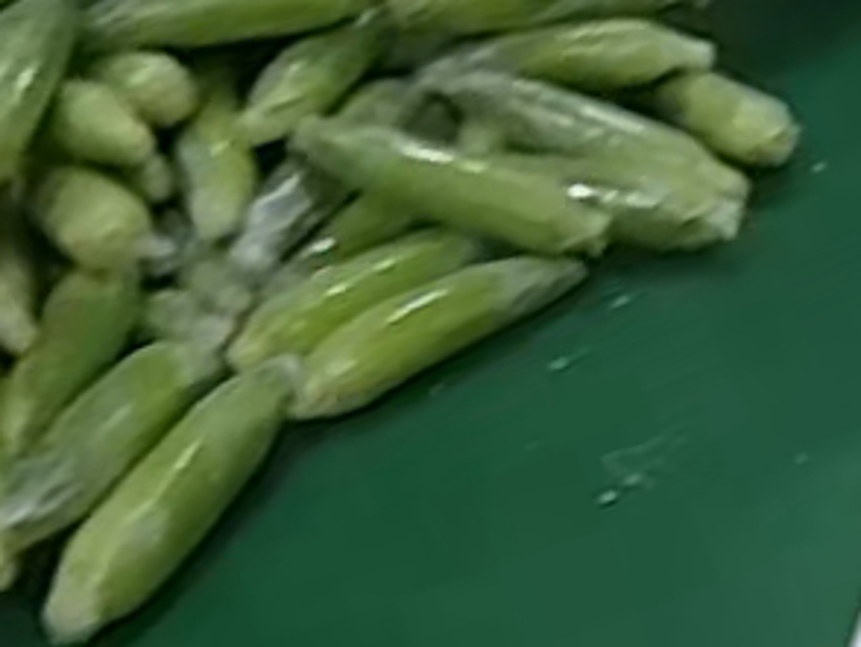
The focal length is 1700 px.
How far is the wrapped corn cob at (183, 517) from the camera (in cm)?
101.2
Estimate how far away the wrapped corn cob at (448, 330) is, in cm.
114.6
